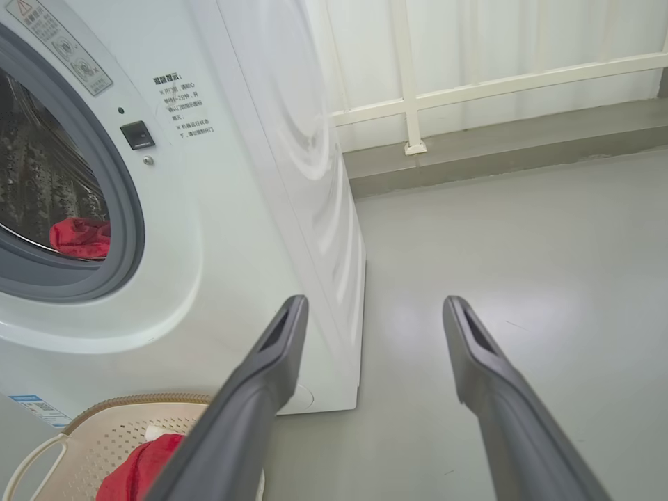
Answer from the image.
pixel (502, 332) vs pixel (62, 465) closest: Pixel (62, 465).
pixel (374, 209) depth: 1025 millimetres.
pixel (376, 461) z-depth: 468 millimetres.
depth at pixel (81, 107): 293 millimetres.
camera depth of pixel (25, 387): 558 millimetres.
distance camera to pixel (566, 170): 903 millimetres.
